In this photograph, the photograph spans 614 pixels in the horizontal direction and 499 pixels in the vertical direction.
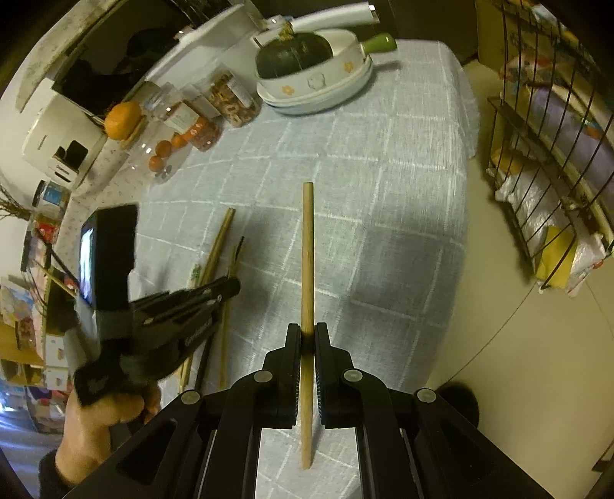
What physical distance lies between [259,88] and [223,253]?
0.249 m

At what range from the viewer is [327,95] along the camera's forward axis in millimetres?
229

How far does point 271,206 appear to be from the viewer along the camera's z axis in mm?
259

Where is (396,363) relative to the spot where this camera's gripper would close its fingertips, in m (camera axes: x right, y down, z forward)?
(0.070, 0.039, 0.042)

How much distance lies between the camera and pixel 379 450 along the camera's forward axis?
0.153ft

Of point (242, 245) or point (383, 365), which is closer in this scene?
point (383, 365)

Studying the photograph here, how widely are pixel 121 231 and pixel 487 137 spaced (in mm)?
593

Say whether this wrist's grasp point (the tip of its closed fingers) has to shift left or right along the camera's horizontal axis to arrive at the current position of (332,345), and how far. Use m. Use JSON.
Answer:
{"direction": "right", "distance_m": 0.020}

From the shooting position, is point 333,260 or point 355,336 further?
point 333,260

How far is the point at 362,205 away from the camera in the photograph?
0.703 ft

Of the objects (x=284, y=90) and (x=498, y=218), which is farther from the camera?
(x=498, y=218)

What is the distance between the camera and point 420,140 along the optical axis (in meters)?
0.202

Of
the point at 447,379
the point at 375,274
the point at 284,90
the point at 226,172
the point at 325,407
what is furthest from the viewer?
the point at 447,379

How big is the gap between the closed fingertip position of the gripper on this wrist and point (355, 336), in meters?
0.075

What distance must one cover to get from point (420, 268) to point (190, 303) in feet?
0.591

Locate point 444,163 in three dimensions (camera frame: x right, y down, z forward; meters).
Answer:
(0.133, -0.104, 0.187)

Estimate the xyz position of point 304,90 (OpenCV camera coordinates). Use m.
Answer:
(-0.005, -0.214, 0.223)

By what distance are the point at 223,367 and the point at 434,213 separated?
0.264 meters

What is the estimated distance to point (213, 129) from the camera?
332 millimetres

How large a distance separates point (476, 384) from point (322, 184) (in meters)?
0.432

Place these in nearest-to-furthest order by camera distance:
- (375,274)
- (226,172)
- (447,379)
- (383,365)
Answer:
(383,365) < (375,274) < (226,172) < (447,379)

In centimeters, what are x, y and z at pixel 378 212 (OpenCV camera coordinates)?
(6.5, -5.3, 20.7)

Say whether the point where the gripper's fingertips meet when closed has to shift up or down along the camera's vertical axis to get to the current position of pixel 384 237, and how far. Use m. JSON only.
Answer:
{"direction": "up", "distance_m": 0.065}

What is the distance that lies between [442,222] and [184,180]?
1.310ft

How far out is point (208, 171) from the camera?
332 mm

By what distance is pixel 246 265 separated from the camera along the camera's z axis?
25.3 centimetres

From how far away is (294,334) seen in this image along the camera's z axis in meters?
0.112
